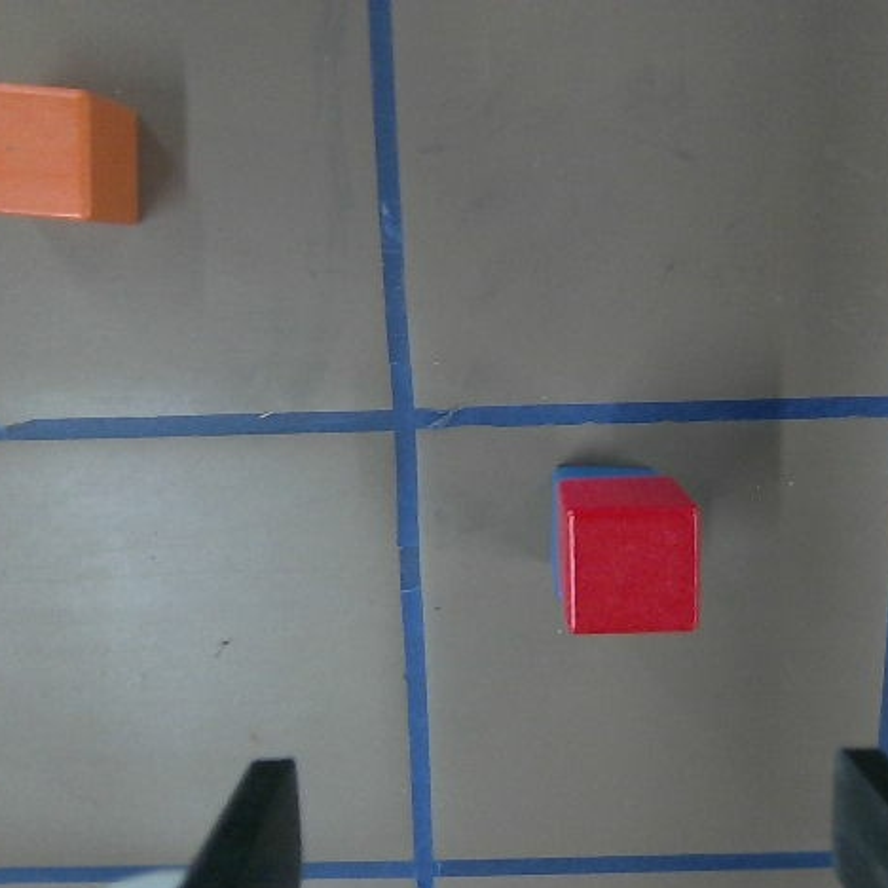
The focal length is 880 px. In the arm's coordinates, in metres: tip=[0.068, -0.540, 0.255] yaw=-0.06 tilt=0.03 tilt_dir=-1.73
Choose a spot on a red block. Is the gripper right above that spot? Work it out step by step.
Red block: pixel (629, 530)
Going straight down, the gripper lands at: (523, 498)
Error right in the image ≈ 0.037 m
Error up in the image ≈ 0.004 m
Image right, in the arm's axes = (cos(yaw), sin(yaw)) = (cos(-0.06), sin(-0.06)) = (0.998, -0.060)
Image up, in the arm's axes = (-sin(yaw), cos(yaw)) = (0.060, 0.998)
Move = error right * image right + error up * image up = 0.037 * (0.998, -0.060) + 0.004 * (0.060, 0.998) = (0.037, 0.002) m
Target = tip + move = (0.068, -0.540) + (0.037, 0.002) = (0.105, -0.538) m
Distance to move = sqrt(0.037^2 + 0.002^2) = 0.037 m
Lined up (within 0.02 m)? 0.037 >= 0.02, so no
